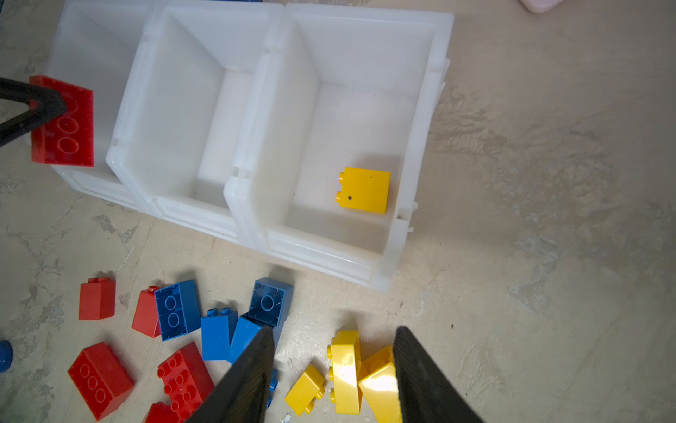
Question: Using top-left origin pixel coordinates, which of the blue lego located at [177, 303] or the yellow brick located at [308, 390] has the minimum vertical coordinate?
Answer: the blue lego

Question: Which horizontal direction in the image must a gripper holding the blue lego located at [177, 303] go to deliver it to the yellow lego located at [362, 194], left or right?
Answer: right

Question: Pick the item nearer the photo's left edge: the yellow brick located at [308, 390] or the blue lego located at [177, 303]?
Answer: the blue lego

